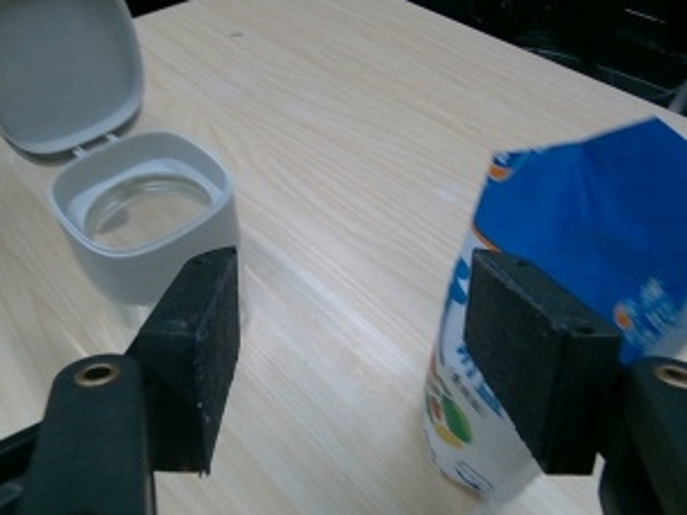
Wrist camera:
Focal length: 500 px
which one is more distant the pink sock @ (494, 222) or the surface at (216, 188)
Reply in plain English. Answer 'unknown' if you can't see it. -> unknown
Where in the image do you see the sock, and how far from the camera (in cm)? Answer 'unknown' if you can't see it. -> unknown
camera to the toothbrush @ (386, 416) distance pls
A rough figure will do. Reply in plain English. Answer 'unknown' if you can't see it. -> unknown
Can the camera see the pouch right now? -> Yep
hey which is further back, the surface at (26, 165) or the surface at (264, 49)
Reply in plain English. -> The more distant is the surface at (264, 49).
